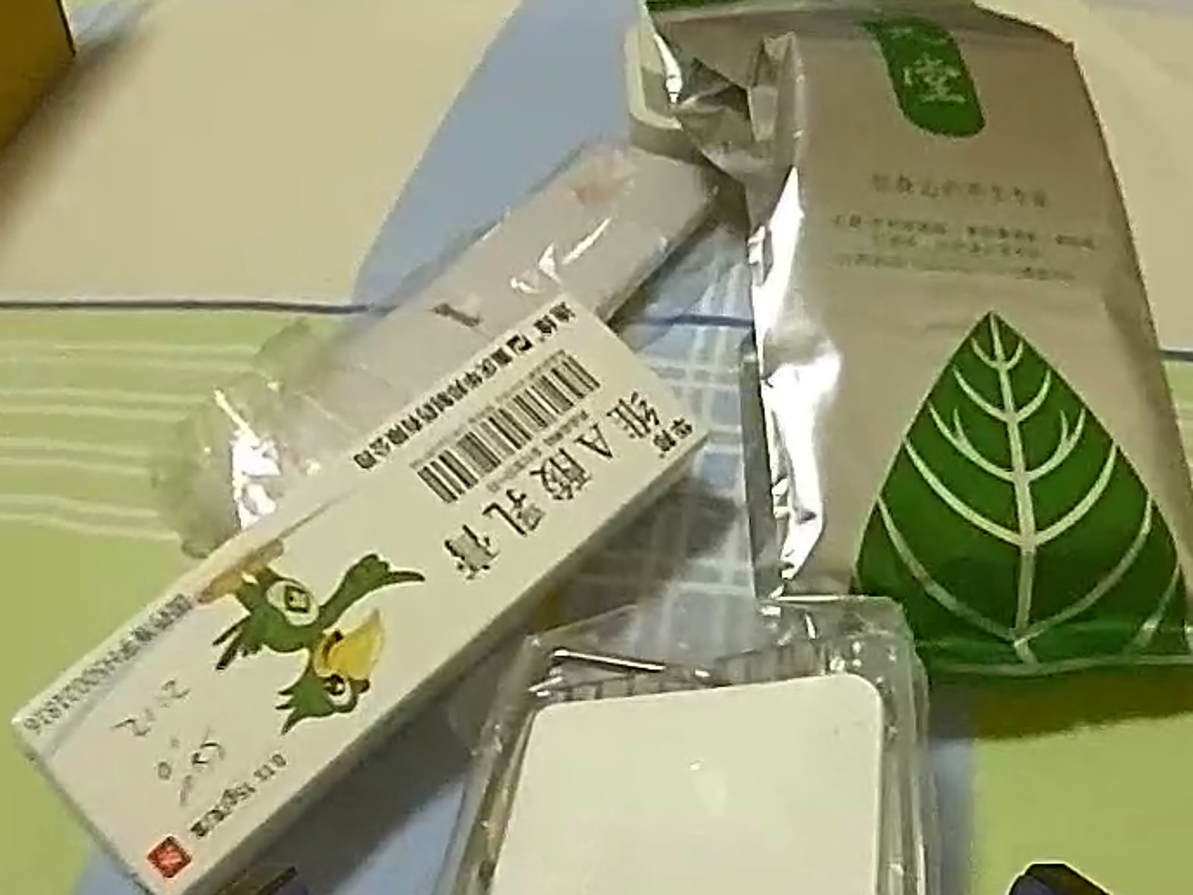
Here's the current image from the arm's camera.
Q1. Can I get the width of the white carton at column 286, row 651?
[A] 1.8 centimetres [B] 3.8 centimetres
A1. B

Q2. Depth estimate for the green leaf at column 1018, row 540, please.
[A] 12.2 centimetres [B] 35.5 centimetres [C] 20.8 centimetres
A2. C

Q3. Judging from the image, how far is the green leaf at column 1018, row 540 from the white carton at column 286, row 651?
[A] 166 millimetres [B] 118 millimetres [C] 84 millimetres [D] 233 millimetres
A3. B

